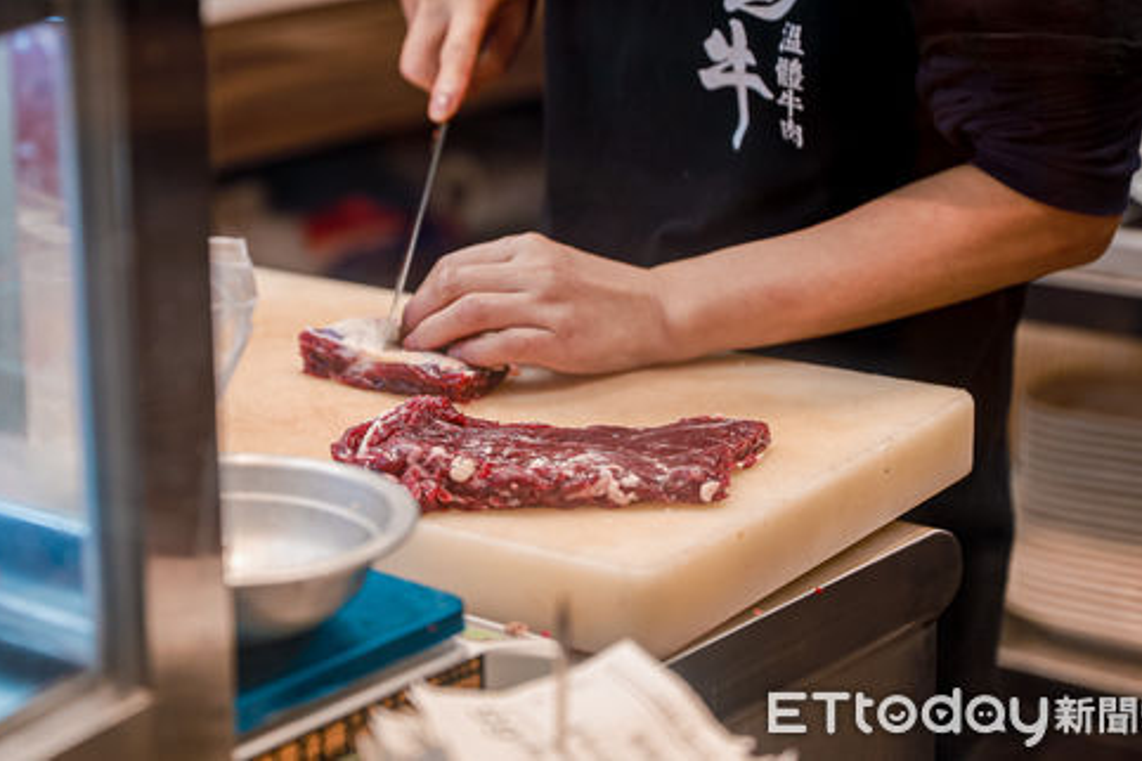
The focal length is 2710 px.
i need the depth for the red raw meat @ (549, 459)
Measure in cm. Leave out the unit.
139.4
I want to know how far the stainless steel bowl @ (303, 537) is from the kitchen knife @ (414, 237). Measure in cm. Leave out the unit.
38.3
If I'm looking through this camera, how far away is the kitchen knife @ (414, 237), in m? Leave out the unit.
1.592
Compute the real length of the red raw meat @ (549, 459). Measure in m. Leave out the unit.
0.217
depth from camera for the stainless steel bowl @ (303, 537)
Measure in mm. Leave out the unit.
1237
